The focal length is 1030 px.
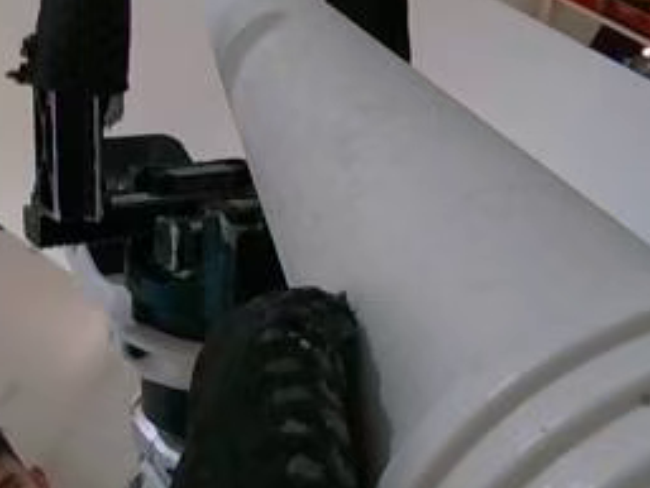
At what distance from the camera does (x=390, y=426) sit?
8.2cm

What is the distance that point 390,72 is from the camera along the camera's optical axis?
14.9 centimetres

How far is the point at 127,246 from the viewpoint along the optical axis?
0.233 meters

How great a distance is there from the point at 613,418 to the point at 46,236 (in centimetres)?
16.1

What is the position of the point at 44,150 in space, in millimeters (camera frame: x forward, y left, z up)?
(201, 56, 18)

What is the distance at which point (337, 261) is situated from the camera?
11.0cm

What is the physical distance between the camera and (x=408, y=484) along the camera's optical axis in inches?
2.75

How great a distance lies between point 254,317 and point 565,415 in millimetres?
29

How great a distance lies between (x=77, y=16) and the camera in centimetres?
19.3

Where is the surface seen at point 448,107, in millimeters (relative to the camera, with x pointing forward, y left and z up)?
(133, -16, 18)

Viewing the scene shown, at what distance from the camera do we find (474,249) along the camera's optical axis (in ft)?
0.315

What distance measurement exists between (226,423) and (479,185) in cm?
4.5

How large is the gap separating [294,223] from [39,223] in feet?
0.325

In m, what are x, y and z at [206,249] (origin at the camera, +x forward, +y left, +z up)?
(0.228, 0.027, -0.001)

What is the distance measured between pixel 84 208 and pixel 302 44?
0.203 ft

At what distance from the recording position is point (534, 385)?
2.77 inches

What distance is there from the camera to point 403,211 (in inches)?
4.23
